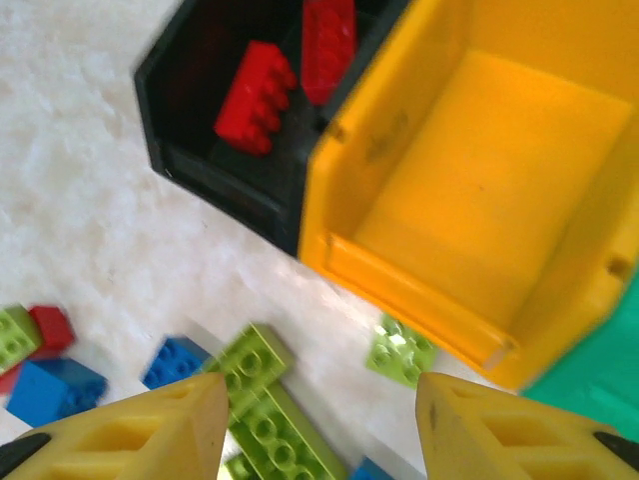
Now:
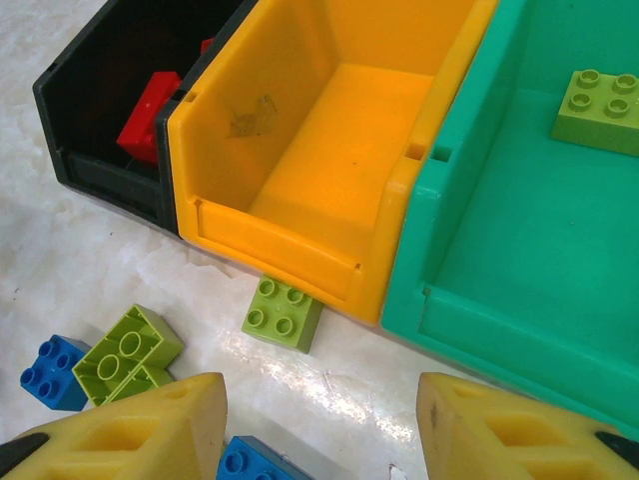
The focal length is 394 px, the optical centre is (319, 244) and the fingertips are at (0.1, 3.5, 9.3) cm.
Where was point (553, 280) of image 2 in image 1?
out of view
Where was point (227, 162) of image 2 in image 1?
[356, 190]
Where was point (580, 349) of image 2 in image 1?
out of view
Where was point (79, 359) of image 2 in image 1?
[197, 367]
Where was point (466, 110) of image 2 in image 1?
out of view
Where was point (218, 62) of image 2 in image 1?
[368, 92]
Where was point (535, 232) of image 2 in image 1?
out of view
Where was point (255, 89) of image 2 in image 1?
[394, 108]
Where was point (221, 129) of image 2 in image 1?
[359, 161]
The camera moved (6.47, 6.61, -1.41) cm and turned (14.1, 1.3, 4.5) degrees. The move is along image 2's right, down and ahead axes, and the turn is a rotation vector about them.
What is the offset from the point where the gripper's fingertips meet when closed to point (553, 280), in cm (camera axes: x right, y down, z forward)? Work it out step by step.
Match in image 1: out of view, so can't triangulate
Depth by eye: about 18.4 cm
Right of the camera = (x - centre x) * depth / focal length = (553 - 319) * 18.4 / 394 = 10.9 cm
Down from the camera = (y - centre y) * depth / focal length = (280 - 244) * 18.4 / 394 = 1.7 cm
From the fingertips = (right, down, depth) - fingertips = (10.9, 1.7, 18.4) - (0.1, 3.5, 9.3) = (10.8, -1.8, 9.1) cm
Would closing now pinch that exact spot? no
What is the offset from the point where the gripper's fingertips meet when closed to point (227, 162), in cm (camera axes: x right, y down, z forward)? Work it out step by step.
Match in image 1: (356, 190)
Lens distortion: small
With the camera's turn undone = (356, 190) rotated by (-14.1, -1.3, -4.5) degrees = (346, 285)
Disparity in y = 285 - 162 = 123 px
Pixels from centre = 285 - 244 = 41 px
Depth = (focal length * move down - pixels from centre * move ahead) / disparity = (394 * 6.61 - 41 * (-1.41)) / 123 = (2604.34 - (-57.81)) / 123 = 2662.15 / 123 = 21.6 cm
Right of the camera = (x - centre x) * depth / focal length = (227 - 319) * 21.6 / 394 = -5.0 cm
Down from the camera = (y - centre y) * depth / focal length = (162 - 244) * 21.6 / 394 = -4.5 cm
From the fingertips = (right, down, depth) - fingertips = (-5.0, -4.5, 21.6) - (0.1, 3.5, 9.3) = (-5.1, -8.0, 12.3) cm
Would closing now pinch that exact spot? no
